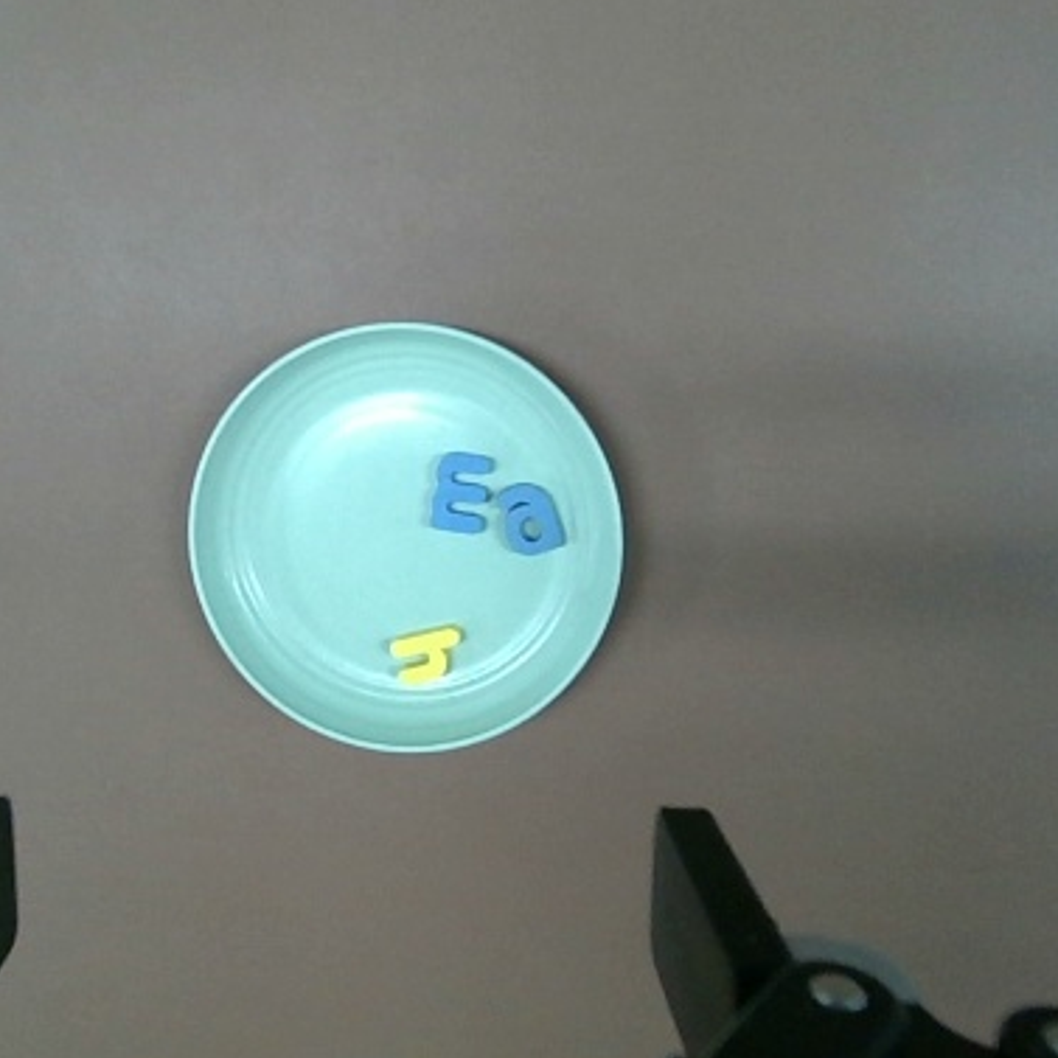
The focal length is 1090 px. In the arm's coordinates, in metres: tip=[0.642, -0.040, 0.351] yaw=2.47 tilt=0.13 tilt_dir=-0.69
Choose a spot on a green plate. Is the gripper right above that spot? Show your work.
Green plate: at (296, 604)
Going straight down, the gripper lands at: (483, 517)
Error right in the image: about -0.092 m
Error up in the image: about -0.044 m
Image right, in the arm's axes = (cos(yaw), sin(yaw)) = (cos(2.47), sin(2.47)) = (-0.783, 0.622)
Image up, in the arm's axes = (-sin(yaw), cos(yaw)) = (-0.622, -0.783)
Move = error right * image right + error up * image up = -0.092 * (-0.783, 0.622) + (-0.044) * (-0.622, -0.783) = (0.099, -0.023) m
Target = tip + move = (0.642, -0.040) + (0.099, -0.023) = (0.741, -0.063) m
Length of the move = sqrt(0.099^2 + (-0.023)^2) = 0.102 m
Lined up (within 0.02 m)? 0.102 >= 0.02, so no
